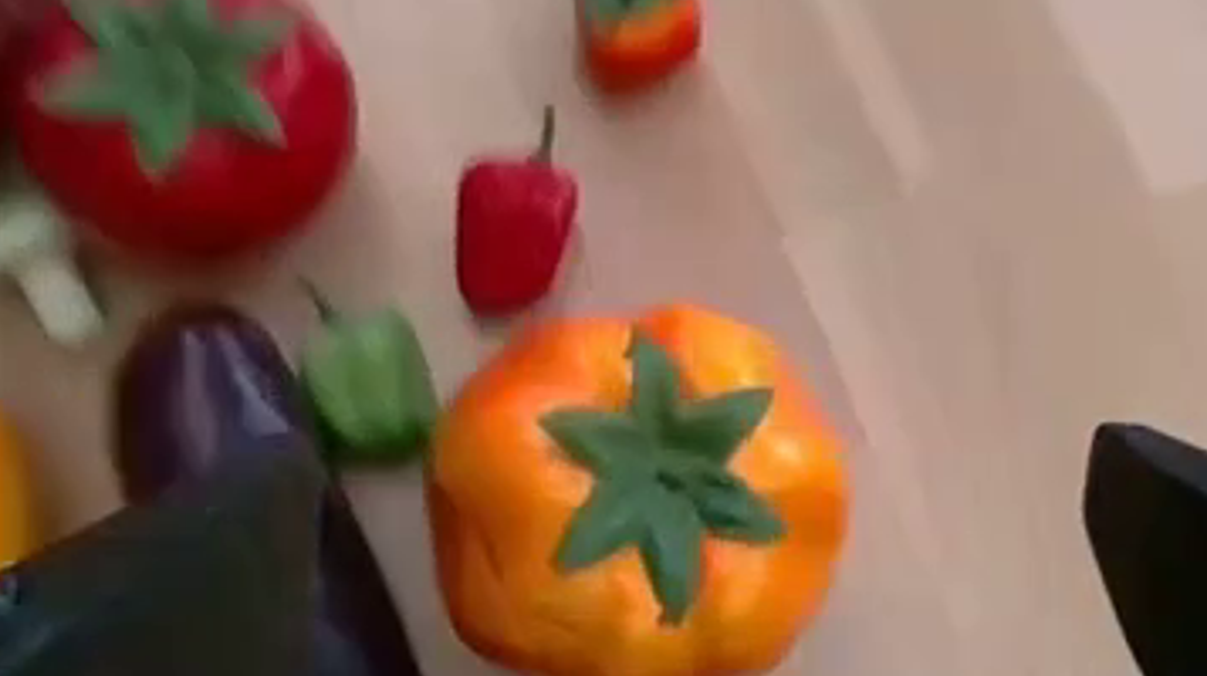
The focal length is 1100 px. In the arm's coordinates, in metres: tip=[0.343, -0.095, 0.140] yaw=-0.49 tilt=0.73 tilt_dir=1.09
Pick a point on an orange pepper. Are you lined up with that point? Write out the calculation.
Orange pepper: at (637, 498)
Where the gripper would land if it went straight down: (642, 596)
Offset right in the picture: about -0.001 m
Offset up in the picture: about 0.017 m
Picture right, in the arm's axes = (cos(yaw), sin(yaw)) = (cos(-0.49), sin(-0.49)) = (0.882, -0.471)
Picture up, in the arm's axes = (-sin(yaw), cos(yaw)) = (0.471, 0.882)
Move = offset right * picture right + offset up * picture up = -0.001 * (0.882, -0.471) + 0.017 * (0.471, 0.882) = (0.007, 0.015) m
Goal = tip + move = (0.343, -0.095) + (0.007, 0.015) = (0.350, -0.080) m
Distance to move = sqrt(0.007^2 + 0.015^2) = 0.017 m
Lined up (within 0.02 m)? 0.017 < 0.02, so yes
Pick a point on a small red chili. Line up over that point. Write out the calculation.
Small red chili: at (512, 231)
Where the gripper would land if it went straight down: (642, 596)
Offset right in the picture: about -0.026 m
Offset up in the picture: about 0.083 m
Picture right, in the arm's axes = (cos(yaw), sin(yaw)) = (cos(-0.49), sin(-0.49)) = (0.882, -0.471)
Picture up, in the arm's axes = (-sin(yaw), cos(yaw)) = (0.471, 0.882)
Move = offset right * picture right + offset up * picture up = -0.026 * (0.882, -0.471) + 0.083 * (0.471, 0.882) = (0.016, 0.085) m
Goal = tip + move = (0.343, -0.095) + (0.016, 0.085) = (0.359, -0.010) m
Distance to move = sqrt(0.016^2 + 0.085^2) = 0.086 m
Lined up to begin with (within 0.02 m)? 0.086 >= 0.02, so no
